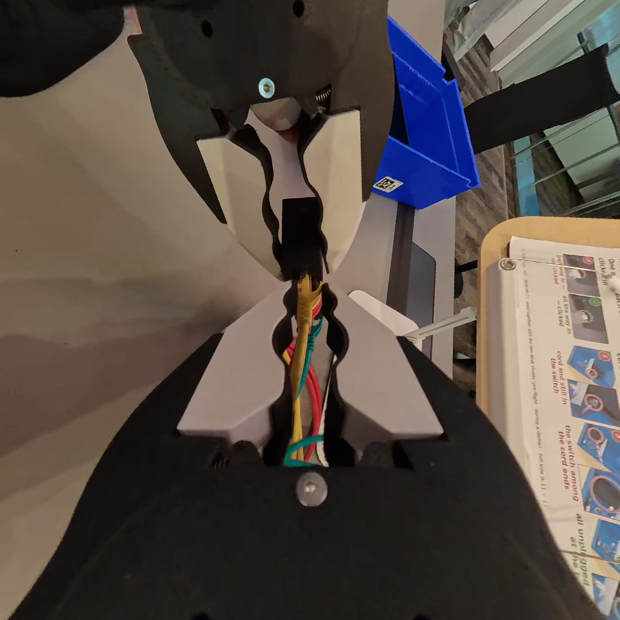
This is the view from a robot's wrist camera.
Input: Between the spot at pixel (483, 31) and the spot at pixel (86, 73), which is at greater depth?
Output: Of the spot at pixel (483, 31) and the spot at pixel (86, 73), the one with the larger depth is the spot at pixel (483, 31).
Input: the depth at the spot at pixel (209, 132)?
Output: Measured from the camera, the spot at pixel (209, 132) is 111 mm away.
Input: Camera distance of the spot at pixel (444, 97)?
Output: The spot at pixel (444, 97) lies at roughly 476 mm from the camera.
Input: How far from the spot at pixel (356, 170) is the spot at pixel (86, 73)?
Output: Taking depth into account, the spot at pixel (86, 73) and the spot at pixel (356, 170) are 292 mm apart.
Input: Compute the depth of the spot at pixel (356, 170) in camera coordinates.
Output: Measured from the camera, the spot at pixel (356, 170) is 123 mm away.
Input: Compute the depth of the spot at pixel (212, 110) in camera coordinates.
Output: In this image, the depth of the spot at pixel (212, 110) is roughly 106 mm.
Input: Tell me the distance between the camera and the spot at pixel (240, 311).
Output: From the viewpoint of this photo, the spot at pixel (240, 311) is 273 mm away.
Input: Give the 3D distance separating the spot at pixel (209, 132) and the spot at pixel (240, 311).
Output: Between the spot at pixel (209, 132) and the spot at pixel (240, 311), the distance is 182 mm.
